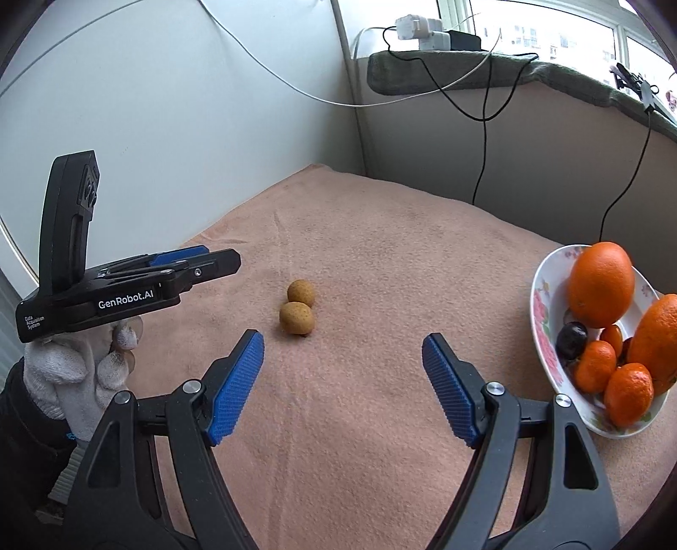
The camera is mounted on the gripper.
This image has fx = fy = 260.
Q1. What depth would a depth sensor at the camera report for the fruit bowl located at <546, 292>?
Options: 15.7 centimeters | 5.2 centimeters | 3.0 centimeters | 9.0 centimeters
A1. 15.7 centimeters

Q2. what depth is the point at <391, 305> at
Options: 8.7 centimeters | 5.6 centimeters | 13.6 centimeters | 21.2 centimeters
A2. 21.2 centimeters

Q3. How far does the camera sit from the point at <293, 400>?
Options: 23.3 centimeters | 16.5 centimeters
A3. 16.5 centimeters

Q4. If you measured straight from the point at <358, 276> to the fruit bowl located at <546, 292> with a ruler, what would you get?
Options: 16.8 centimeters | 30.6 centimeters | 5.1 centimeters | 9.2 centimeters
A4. 16.8 centimeters

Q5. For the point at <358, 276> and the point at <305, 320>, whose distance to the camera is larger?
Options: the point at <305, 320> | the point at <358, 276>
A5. the point at <358, 276>

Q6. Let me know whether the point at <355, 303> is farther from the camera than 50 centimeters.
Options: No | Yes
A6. No

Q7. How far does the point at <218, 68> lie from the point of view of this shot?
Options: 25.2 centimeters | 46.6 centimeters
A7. 25.2 centimeters

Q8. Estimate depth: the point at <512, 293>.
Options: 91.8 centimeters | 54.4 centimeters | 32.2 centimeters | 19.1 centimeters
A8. 19.1 centimeters

